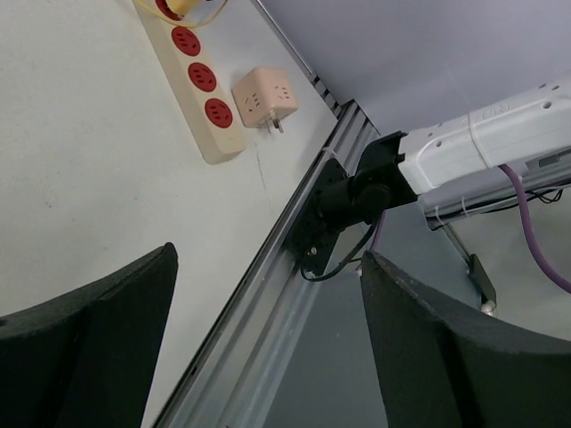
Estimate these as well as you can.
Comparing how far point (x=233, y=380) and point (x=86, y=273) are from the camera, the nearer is point (x=86, y=273).
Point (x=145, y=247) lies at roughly 36 cm from the camera.
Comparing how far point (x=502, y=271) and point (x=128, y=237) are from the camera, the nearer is point (x=128, y=237).
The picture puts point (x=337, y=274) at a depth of 54 cm.
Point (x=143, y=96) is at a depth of 41 cm.
